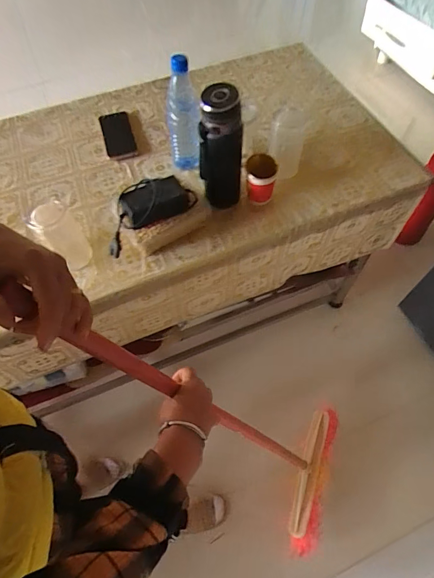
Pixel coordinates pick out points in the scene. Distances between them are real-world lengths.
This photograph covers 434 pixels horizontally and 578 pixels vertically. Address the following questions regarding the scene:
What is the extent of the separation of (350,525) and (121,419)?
771 millimetres

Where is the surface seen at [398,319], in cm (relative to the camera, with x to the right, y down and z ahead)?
(62.6, 10.6, 124.2)

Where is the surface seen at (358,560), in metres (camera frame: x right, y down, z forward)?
(0.392, 0.753, 0.998)

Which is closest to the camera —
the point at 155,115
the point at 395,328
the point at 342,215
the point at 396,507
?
the point at 342,215

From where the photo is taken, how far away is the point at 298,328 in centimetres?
140.0

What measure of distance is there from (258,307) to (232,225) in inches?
17.17

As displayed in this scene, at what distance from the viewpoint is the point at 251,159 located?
740mm

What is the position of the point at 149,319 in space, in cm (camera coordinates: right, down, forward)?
(-15.2, 6.8, 80.6)

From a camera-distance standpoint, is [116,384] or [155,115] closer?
[155,115]

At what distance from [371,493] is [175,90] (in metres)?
1.251

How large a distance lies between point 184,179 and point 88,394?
2.678 feet

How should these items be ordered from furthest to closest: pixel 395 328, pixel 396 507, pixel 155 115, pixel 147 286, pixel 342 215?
pixel 395 328 → pixel 396 507 → pixel 155 115 → pixel 342 215 → pixel 147 286

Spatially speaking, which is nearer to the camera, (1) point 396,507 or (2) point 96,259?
(2) point 96,259

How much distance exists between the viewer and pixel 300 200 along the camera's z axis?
2.552 feet

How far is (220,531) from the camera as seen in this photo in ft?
3.563

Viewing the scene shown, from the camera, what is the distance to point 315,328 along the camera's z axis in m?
1.377

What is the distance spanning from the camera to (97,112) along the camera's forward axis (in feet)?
3.147

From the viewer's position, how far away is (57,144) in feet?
2.963

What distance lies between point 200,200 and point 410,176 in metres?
0.474

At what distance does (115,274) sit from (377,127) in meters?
0.722

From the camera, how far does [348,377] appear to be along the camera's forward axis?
131.6 centimetres

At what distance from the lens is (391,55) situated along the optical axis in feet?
6.129

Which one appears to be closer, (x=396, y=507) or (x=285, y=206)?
(x=285, y=206)
